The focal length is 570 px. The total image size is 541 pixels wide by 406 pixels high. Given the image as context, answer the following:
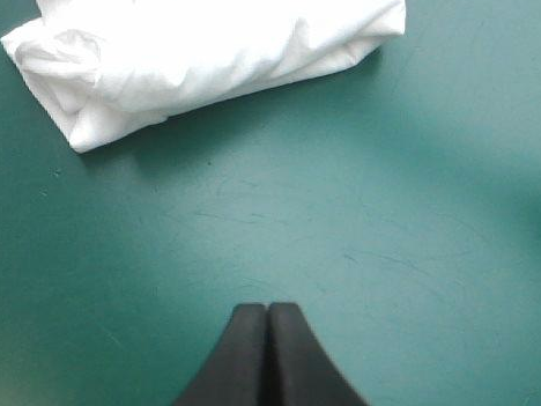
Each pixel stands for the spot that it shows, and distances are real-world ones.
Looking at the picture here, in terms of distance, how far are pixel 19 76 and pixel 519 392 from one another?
0.339m

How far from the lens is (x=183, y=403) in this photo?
8.0 cm

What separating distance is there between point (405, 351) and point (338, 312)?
42 mm

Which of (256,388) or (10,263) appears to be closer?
(256,388)

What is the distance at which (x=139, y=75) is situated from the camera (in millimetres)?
317

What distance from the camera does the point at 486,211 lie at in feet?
1.115

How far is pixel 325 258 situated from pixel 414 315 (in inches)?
2.31

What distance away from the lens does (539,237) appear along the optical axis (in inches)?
13.30

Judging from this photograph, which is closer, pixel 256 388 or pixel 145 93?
pixel 256 388

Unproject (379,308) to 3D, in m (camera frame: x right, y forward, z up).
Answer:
(0.061, 0.324, -0.059)

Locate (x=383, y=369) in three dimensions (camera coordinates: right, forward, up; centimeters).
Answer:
(6.2, 31.7, -9.1)

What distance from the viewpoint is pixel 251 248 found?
32.7 centimetres

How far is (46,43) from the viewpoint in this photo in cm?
31.7

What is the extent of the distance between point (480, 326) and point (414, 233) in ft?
0.205

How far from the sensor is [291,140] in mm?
343

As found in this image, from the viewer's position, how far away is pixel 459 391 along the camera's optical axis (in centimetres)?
31.6
